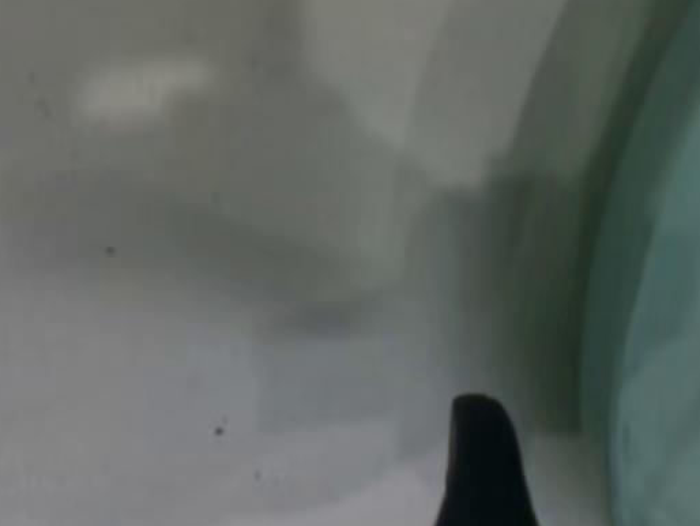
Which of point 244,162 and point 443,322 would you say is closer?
point 244,162

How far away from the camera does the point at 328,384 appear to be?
15.6 cm

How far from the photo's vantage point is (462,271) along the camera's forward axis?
15.4 cm

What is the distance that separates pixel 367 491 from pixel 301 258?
0.175 feet

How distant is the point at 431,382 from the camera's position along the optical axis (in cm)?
16.2

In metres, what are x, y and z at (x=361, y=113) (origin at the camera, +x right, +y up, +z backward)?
(0.002, 0.025, -0.139)

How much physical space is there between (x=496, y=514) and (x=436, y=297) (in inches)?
2.53

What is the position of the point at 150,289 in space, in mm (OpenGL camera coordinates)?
(-33, -4, -138)

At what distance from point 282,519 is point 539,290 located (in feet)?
0.220

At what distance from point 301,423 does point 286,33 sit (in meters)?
0.071

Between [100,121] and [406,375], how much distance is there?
7.4 cm

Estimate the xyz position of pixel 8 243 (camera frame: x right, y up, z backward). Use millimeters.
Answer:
(-52, 3, -129)

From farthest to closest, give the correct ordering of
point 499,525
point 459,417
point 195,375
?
point 195,375
point 459,417
point 499,525

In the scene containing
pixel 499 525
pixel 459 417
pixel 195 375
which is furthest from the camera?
pixel 195 375

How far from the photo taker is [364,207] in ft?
0.478

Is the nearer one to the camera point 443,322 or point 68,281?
point 68,281

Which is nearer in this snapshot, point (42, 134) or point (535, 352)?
point (42, 134)

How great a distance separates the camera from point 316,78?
5.30 inches

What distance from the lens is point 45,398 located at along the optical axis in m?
0.139

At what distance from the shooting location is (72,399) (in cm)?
14.1

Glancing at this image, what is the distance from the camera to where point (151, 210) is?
13.4 cm

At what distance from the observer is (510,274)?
0.508 ft

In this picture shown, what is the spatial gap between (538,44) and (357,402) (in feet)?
0.239
